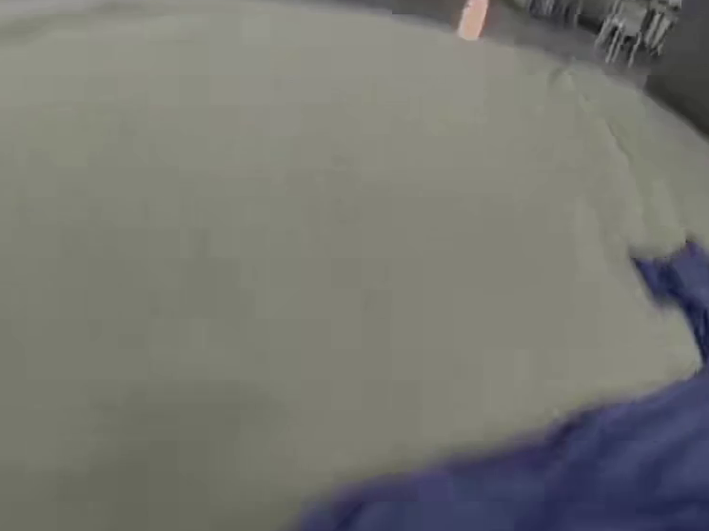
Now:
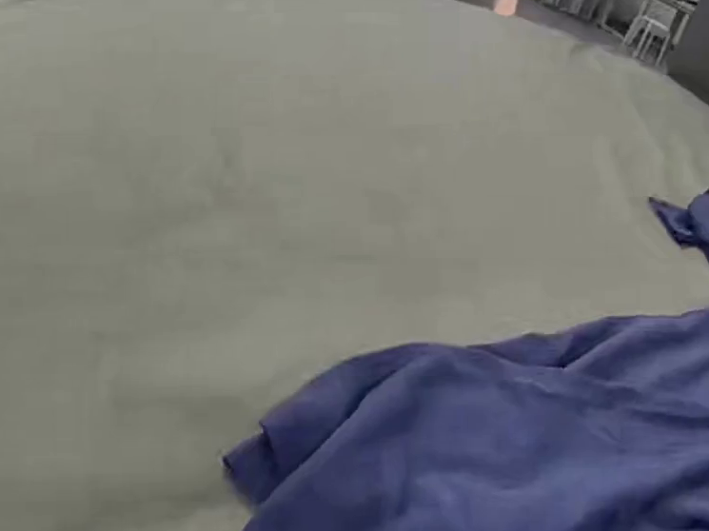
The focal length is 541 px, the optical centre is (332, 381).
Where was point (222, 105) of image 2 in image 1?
[201, 174]
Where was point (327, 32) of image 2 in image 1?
[304, 75]
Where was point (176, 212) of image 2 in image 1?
[164, 310]
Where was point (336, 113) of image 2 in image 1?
[316, 178]
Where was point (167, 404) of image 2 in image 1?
[174, 529]
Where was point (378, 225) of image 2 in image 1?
[363, 312]
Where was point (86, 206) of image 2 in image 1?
[73, 305]
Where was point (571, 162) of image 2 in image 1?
[551, 213]
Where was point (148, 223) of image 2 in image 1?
[138, 324]
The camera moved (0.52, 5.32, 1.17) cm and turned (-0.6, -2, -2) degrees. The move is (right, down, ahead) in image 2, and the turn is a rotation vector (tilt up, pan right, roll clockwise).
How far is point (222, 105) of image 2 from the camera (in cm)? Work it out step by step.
Match in image 1: (201, 174)
Lens distortion: too large to triangulate
Estimated depth: about 41.7 cm
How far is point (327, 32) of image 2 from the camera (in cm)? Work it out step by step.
Match in image 1: (304, 75)
Lens distortion: too large to triangulate
Estimated depth: about 61.3 cm
